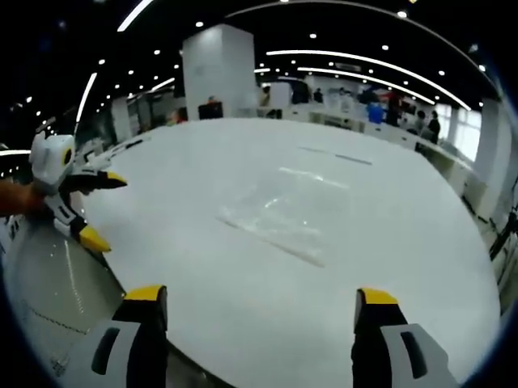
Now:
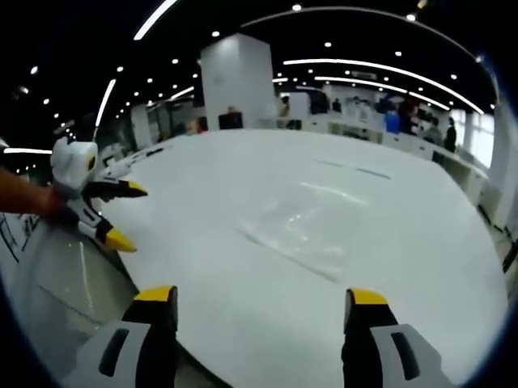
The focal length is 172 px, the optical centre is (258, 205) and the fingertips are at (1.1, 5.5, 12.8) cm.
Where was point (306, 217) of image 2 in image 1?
[289, 204]
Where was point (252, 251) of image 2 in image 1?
[235, 239]
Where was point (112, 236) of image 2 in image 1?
[86, 235]
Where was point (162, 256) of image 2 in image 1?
[144, 249]
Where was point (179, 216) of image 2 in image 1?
[159, 206]
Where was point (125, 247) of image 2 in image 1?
[99, 247]
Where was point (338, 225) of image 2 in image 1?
[322, 211]
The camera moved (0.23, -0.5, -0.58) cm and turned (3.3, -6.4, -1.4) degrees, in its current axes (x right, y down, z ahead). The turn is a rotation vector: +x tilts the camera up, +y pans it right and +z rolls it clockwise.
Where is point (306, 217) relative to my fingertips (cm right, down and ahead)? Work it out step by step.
Match in image 1: (289, 204)
Lens distortion: small
Corrected for the turn = (289, 204) rotated by (-3.3, 6.4, 1.4) degrees = (309, 215)
Parallax in x = 309 - 306 = 3 px, too small to triangulate
Depth ≈ 28.8 cm
Right of the camera ≈ 8.3 cm
Down from the camera ≈ 2.1 cm
Offset = (right, down, depth) - fingertips = (8.3, 2.1, 28.8) - (1.1, 5.5, 12.8) = (7.2, -3.4, 16.0) cm
Between the fingers? no
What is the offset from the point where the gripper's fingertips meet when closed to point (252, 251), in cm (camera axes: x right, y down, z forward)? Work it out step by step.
Match in image 1: (235, 239)
Lens distortion: small
Corrected for the turn = (235, 239) rotated by (-3.3, 6.4, 1.4) degrees = (253, 249)
Parallax in y = 249 - 251 = -2 px, too small to triangulate
Depth ≈ 23.4 cm
Right of the camera ≈ -0.8 cm
Down from the camera ≈ 6.5 cm
Offset = (right, down, depth) - fingertips = (-0.8, 6.5, 23.4) - (1.1, 5.5, 12.8) = (-1.9, 1.0, 10.6) cm
Between the fingers? no
